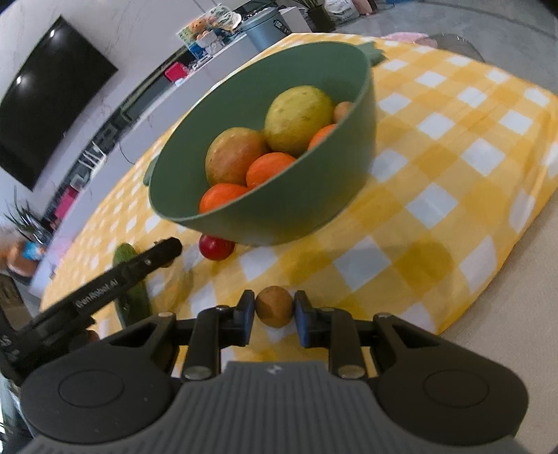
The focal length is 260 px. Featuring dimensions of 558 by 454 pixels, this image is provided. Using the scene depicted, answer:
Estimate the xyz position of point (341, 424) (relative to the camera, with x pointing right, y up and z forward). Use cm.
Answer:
(1.4, -3.9, 4.2)

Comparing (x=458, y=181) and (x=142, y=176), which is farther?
(x=142, y=176)

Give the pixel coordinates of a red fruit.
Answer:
(216,247)

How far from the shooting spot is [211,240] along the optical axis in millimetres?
218

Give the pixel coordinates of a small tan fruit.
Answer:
(342, 111)

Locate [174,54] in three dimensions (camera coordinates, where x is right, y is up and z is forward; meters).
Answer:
(-0.703, 1.249, 1.417)

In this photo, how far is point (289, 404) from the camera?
1.88 inches

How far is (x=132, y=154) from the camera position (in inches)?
59.95

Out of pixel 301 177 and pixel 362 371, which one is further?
pixel 301 177

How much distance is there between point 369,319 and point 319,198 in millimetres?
77

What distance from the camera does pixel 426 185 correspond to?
0.533ft

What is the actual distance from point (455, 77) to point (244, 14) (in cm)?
189.3

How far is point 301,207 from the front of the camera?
0.468 ft

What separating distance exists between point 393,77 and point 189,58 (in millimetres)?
1808

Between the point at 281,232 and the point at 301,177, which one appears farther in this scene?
the point at 281,232

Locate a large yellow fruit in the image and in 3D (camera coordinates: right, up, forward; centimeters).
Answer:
[298, 120], at (1.8, 8.7, 19.1)

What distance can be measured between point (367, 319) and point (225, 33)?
6.309 ft

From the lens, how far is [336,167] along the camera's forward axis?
132 millimetres

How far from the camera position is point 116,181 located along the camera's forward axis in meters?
1.578

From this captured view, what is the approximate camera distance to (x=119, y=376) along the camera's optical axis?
0.162ft
